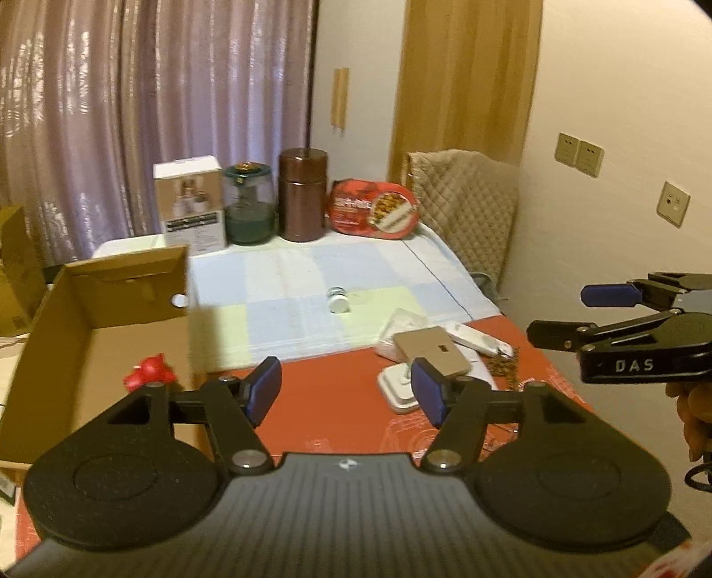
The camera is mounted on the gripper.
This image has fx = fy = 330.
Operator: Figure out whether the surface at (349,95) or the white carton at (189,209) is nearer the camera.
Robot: The white carton at (189,209).
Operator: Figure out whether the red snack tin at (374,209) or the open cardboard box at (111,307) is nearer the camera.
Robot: The open cardboard box.
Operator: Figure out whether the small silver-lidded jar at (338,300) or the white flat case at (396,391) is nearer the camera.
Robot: The white flat case.
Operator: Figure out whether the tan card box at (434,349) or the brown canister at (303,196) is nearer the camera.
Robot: The tan card box.
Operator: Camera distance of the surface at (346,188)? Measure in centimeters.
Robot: Around 74.5 cm.
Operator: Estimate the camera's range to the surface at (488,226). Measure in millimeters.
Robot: Around 968 mm.
